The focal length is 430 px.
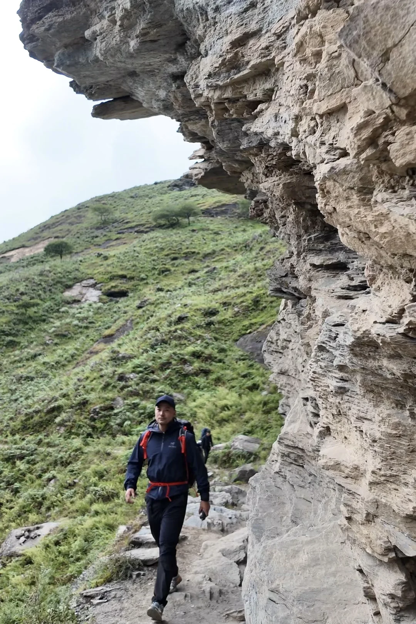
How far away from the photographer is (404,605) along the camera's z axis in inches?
178

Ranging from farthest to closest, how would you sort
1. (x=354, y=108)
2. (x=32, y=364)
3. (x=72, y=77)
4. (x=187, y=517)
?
(x=32, y=364), (x=72, y=77), (x=187, y=517), (x=354, y=108)

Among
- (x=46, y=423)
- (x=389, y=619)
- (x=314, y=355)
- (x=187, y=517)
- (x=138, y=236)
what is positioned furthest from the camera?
(x=138, y=236)

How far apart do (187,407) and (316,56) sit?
573 inches

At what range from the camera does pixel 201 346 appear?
74.5ft

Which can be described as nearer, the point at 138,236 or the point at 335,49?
the point at 335,49

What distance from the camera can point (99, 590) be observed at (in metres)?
7.60

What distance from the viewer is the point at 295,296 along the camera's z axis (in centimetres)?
1198

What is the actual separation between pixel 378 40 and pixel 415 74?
0.38 metres

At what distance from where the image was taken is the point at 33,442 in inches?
693

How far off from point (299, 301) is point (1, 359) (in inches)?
957

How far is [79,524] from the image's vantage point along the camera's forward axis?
36.9ft

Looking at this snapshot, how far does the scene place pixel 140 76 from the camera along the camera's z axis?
1266 cm

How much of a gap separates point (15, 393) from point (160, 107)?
1704 centimetres

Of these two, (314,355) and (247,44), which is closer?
(314,355)

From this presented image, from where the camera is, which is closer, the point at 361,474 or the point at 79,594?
the point at 361,474

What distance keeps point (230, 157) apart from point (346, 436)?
9.67m

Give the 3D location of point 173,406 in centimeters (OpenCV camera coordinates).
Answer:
(-55, 148, 683)

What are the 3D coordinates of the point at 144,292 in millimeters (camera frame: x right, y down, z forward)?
(-5558, -1730, 37844)

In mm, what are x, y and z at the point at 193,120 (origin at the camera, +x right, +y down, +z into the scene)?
(-434, -5910, 13414)

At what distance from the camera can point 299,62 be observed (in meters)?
5.84

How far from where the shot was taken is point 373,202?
388cm

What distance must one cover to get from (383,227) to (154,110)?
13.2m
